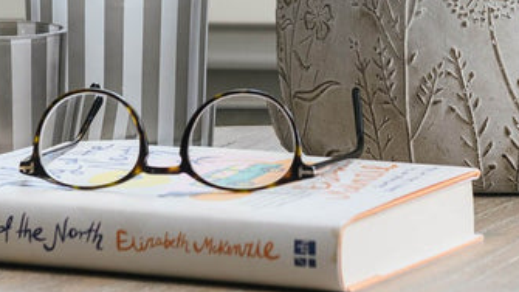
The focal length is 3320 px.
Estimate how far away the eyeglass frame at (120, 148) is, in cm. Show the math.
Edges: (33, 138), (365, 140)
Actual span ≈ 17.0 cm
Span in pixels = √((365 − 33)² + (140 − 138)²) = 332 px
Depth = focal length × actual span / span in pixels = 3320 × 17.0 / 332 = 170.0 cm
